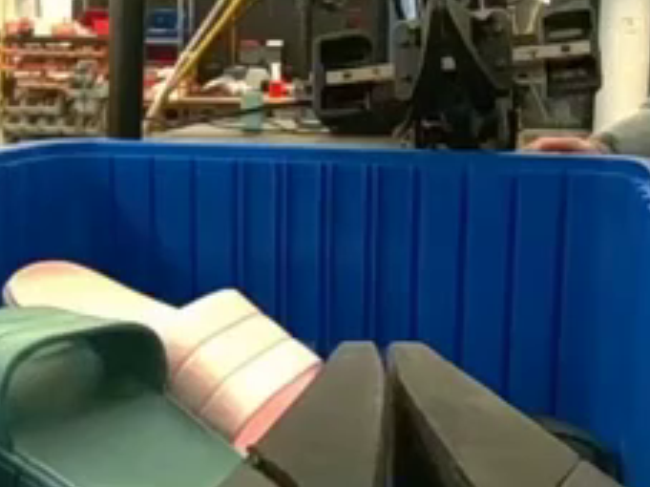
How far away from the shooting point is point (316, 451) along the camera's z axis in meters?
0.076

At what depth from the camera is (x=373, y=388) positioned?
0.298 ft

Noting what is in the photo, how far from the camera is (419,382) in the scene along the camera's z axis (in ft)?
0.308

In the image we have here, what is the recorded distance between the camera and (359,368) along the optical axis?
97mm
